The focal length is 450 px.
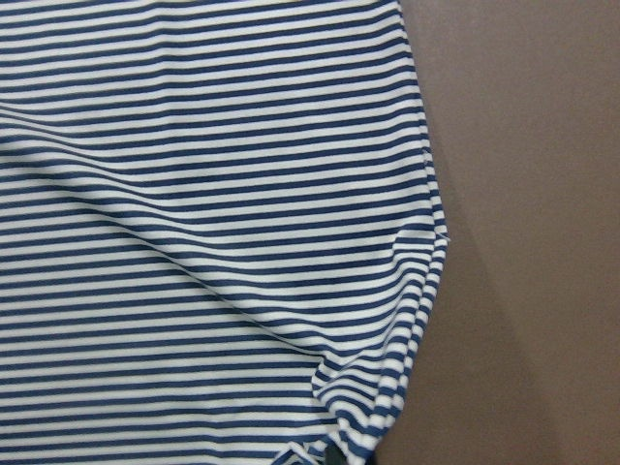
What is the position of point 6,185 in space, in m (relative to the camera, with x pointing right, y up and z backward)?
(-0.141, 0.021, -0.206)

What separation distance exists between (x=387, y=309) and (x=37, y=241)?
16.1 centimetres

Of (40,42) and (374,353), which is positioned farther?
(40,42)

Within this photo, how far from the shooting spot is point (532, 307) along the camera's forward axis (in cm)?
19.3

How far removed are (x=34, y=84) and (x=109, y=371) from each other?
139mm

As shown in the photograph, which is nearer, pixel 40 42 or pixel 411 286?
pixel 411 286

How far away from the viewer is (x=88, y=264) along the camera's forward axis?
203mm

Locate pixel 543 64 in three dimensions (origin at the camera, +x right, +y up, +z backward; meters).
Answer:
(0.102, 0.073, -0.196)

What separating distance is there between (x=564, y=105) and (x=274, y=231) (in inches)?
5.45

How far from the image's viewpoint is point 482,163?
19.6cm

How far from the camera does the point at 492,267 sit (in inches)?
7.66

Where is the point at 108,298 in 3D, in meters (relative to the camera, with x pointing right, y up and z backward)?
(-0.091, -0.031, -0.202)

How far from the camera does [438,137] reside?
0.197 m

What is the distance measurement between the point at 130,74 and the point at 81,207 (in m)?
0.066

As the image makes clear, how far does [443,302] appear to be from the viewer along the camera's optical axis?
0.640 ft

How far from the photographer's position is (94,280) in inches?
7.97

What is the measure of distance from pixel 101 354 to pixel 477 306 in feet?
0.550

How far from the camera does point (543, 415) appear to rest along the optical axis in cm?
19.2

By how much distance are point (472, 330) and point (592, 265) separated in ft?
0.193

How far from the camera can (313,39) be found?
205 millimetres
